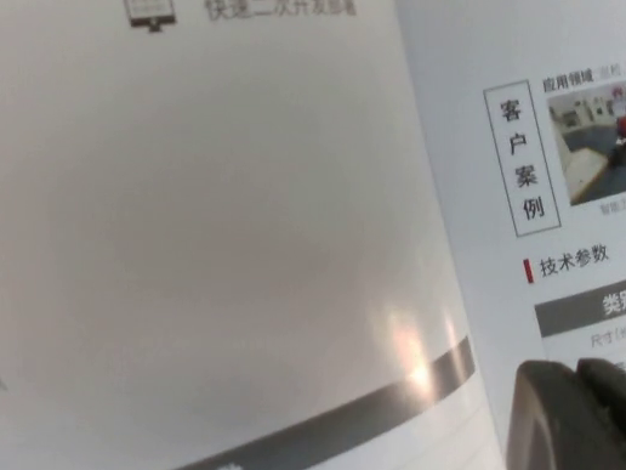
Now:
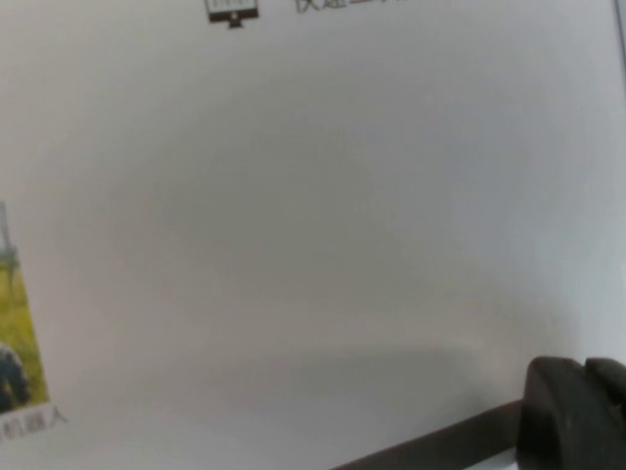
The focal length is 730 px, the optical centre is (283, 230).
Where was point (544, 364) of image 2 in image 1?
on the gripper
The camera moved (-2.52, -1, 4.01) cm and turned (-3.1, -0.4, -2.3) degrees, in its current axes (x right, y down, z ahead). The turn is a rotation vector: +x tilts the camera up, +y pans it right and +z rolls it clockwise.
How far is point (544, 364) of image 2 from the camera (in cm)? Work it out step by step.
Same point in image 1: it moves with the camera, so can't triangulate
Depth by eye: about 10.7 cm
